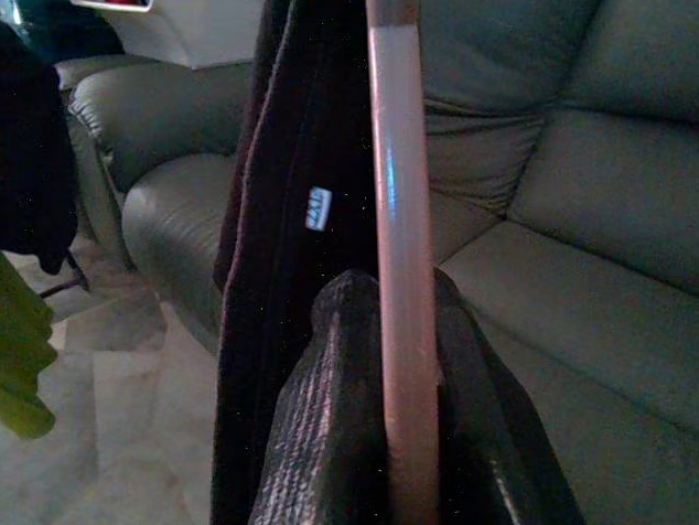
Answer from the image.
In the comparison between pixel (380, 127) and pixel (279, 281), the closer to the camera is pixel (380, 127).
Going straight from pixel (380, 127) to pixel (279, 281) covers 2 in.
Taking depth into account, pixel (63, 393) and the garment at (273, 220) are 41 in apart.
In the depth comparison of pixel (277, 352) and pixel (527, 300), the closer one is pixel (277, 352).
